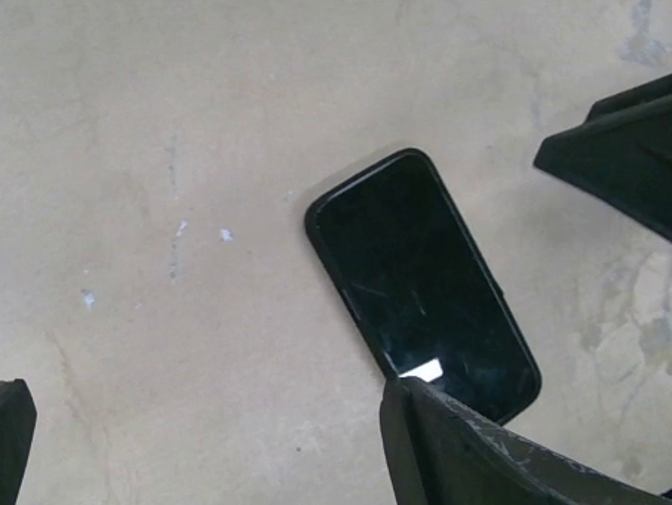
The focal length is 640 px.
For this image, determine the depth of the phone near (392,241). Give it in cm. Round it. Return JSON.
Answer:
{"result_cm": 32}
teleop check: sideways distance from claw to the phone (cm)? Round it. Return JSON. Positive means left.
Answer:
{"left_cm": -8}
